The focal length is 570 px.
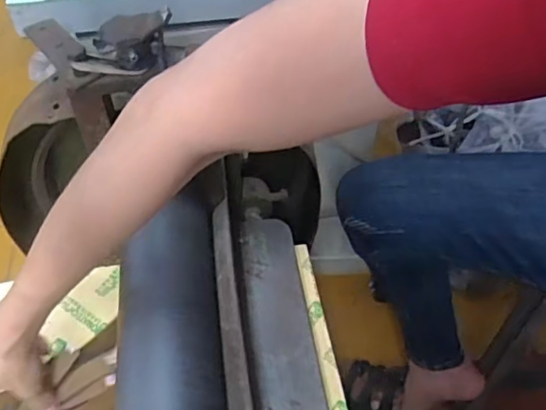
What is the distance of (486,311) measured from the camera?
1.10m

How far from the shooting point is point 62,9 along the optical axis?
0.49 metres

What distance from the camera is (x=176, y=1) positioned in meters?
0.50

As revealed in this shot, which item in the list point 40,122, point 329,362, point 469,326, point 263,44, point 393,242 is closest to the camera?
point 263,44

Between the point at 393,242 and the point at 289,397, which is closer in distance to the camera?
the point at 289,397

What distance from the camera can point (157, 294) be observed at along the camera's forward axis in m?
0.42

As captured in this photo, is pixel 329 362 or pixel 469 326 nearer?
pixel 329 362

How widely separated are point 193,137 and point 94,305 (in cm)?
34.6

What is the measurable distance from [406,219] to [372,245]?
0.238 ft

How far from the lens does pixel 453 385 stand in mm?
878

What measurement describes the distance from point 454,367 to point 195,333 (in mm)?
562

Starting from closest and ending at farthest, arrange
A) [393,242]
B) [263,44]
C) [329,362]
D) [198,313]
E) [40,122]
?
[263,44] → [198,313] → [40,122] → [329,362] → [393,242]

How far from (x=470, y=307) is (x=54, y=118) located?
0.88 m

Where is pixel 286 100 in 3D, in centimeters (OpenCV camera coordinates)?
(0.5, -5.0, 27.1)

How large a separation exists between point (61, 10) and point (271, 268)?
0.30 meters

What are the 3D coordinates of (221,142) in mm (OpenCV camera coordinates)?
(-28, -33, 298)

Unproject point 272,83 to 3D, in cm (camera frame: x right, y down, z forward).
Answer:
(-0.1, -5.8, 26.8)

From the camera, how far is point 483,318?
1.11 metres

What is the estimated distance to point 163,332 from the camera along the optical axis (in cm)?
40.3

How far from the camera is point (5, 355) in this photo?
1.344ft

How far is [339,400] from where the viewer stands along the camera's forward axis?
527 mm

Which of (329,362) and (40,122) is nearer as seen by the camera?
(40,122)

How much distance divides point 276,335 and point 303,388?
46 millimetres
